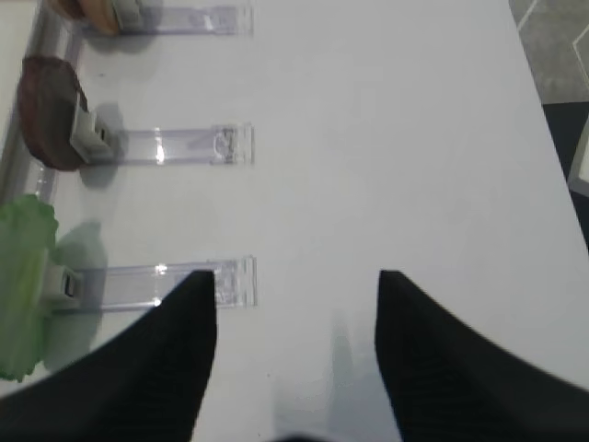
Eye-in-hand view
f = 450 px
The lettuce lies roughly 0.236 m from the fingertips.
